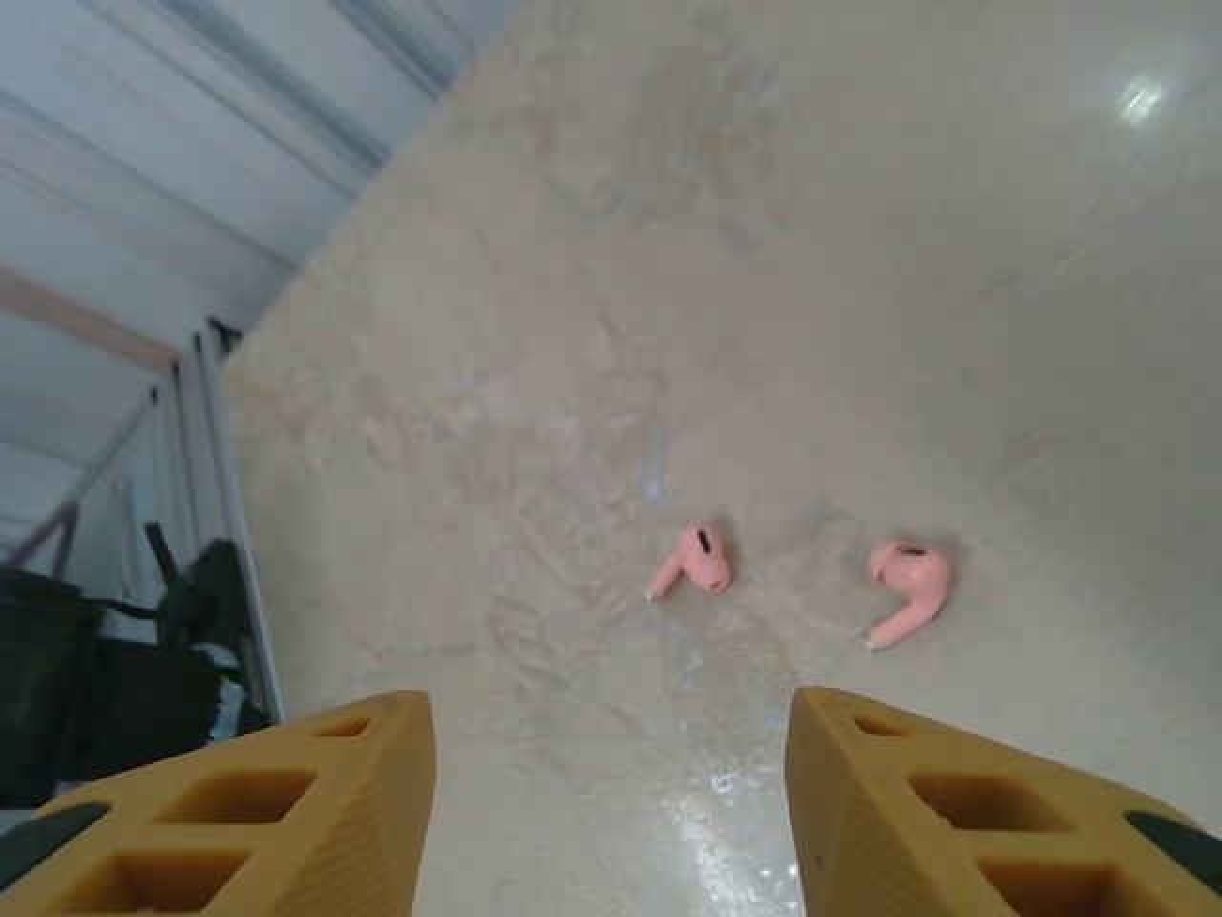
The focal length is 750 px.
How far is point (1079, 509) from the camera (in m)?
0.20
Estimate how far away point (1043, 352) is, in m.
0.21
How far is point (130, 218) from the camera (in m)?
0.51
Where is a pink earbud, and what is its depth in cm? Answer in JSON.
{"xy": [913, 572], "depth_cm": 20.2}
